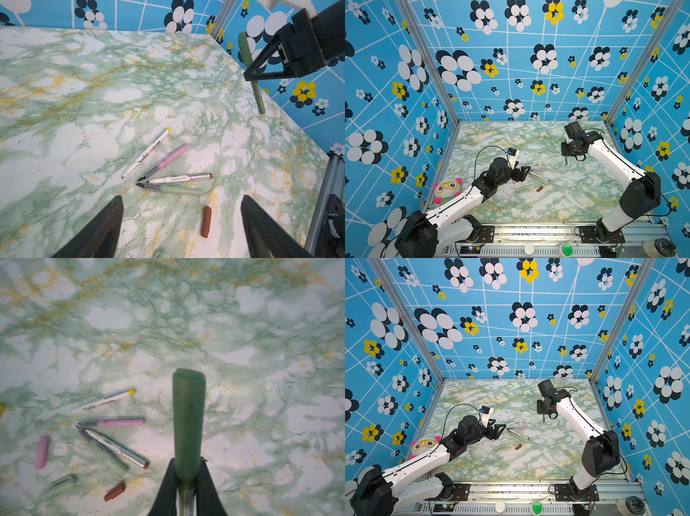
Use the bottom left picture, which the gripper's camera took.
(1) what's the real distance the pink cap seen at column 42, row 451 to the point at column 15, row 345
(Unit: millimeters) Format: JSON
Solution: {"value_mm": 195}
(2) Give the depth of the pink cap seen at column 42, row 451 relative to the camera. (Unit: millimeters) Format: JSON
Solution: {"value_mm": 285}
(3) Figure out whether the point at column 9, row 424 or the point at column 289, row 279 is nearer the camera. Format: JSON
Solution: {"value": "point at column 289, row 279"}
